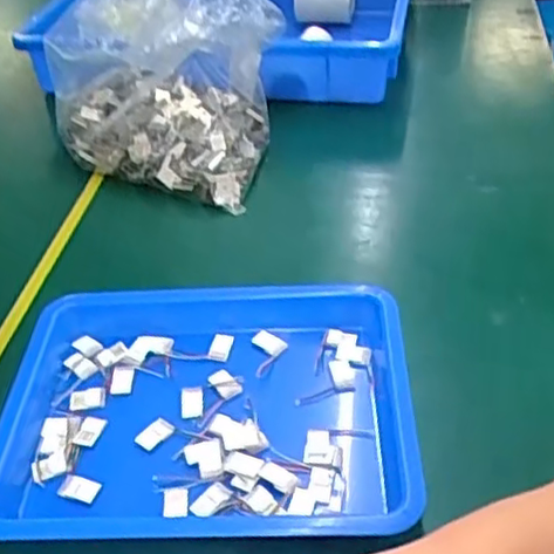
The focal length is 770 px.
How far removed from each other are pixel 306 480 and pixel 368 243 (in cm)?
23.8

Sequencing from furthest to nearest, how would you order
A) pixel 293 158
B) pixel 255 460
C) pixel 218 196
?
pixel 293 158 > pixel 218 196 > pixel 255 460

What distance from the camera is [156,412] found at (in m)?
0.43

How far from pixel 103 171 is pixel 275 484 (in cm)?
34.4

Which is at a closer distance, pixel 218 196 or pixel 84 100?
pixel 218 196

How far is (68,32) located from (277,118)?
193 mm

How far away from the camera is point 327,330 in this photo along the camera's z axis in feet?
1.56

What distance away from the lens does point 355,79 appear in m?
0.70

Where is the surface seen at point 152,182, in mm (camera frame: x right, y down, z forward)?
(-99, -75, 614)

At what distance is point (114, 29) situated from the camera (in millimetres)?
625

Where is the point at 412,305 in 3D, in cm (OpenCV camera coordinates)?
(8.9, 1.8, 50.7)

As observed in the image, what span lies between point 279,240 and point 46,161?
305 mm

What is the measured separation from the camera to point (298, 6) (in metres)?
0.89

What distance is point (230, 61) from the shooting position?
2.050 ft

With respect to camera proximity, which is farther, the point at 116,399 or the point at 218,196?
the point at 218,196

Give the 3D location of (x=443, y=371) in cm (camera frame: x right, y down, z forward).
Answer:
(9.6, 5.5, 44.7)

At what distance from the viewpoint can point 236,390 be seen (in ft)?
1.44

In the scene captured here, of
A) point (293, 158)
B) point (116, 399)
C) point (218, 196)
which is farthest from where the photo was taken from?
point (293, 158)

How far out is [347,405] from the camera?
16.95 inches

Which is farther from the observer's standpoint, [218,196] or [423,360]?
[218,196]

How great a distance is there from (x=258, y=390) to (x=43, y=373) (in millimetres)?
132

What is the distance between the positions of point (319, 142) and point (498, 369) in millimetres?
309

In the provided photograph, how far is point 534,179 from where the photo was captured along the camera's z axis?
597 mm
